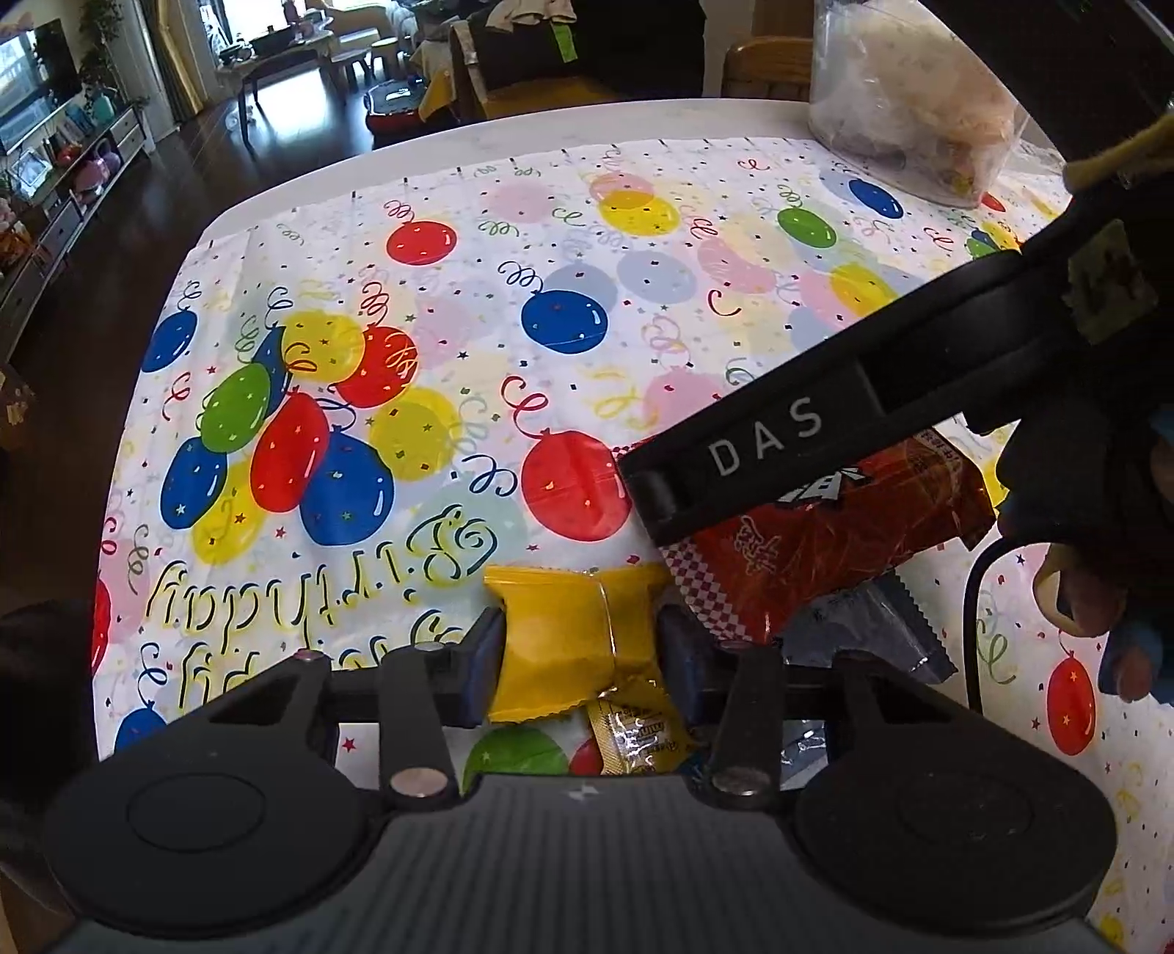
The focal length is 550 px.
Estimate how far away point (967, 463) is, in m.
0.142
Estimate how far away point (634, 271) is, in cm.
26.9
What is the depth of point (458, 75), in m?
1.400
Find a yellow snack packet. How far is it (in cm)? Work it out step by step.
Position in the image: (580, 637)
Edges: (577, 573), (579, 705)
Apparent span = sqrt((579 - 577)**2 + (705 - 573)**2) = 132 px
Physical span ~ 3.7 cm
Distance from the camera = focal length * physical span / apparent span = 550 * 3.7 / 132 = 15.4 cm
